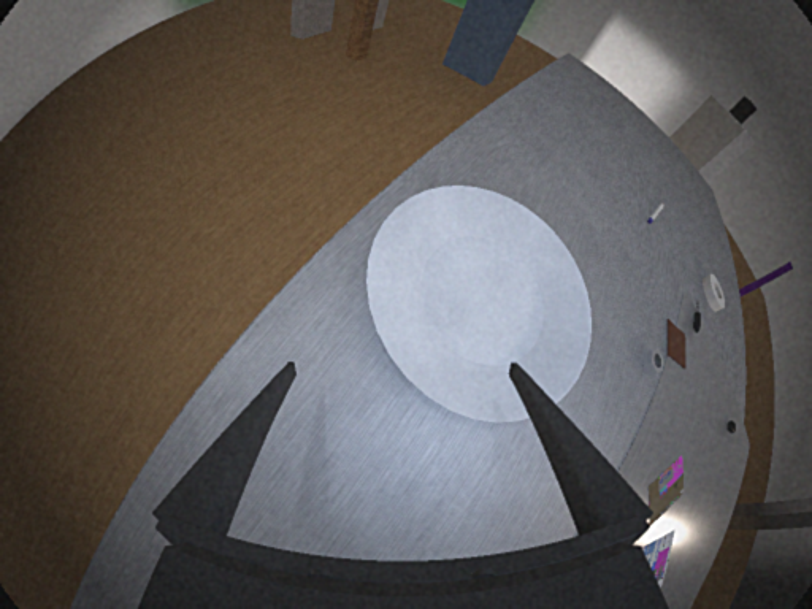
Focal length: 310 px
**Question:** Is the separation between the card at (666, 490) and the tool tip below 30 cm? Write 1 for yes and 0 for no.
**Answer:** 0

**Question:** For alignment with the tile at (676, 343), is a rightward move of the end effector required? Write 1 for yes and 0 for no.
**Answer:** 1

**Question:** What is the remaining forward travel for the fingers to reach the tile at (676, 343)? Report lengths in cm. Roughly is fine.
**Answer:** 12 cm.

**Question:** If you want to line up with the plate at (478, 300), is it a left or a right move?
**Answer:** Right.

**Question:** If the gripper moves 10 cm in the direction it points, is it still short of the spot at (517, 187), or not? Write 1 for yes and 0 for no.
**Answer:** 1

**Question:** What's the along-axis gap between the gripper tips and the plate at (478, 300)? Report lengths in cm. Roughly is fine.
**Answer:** 9 cm.

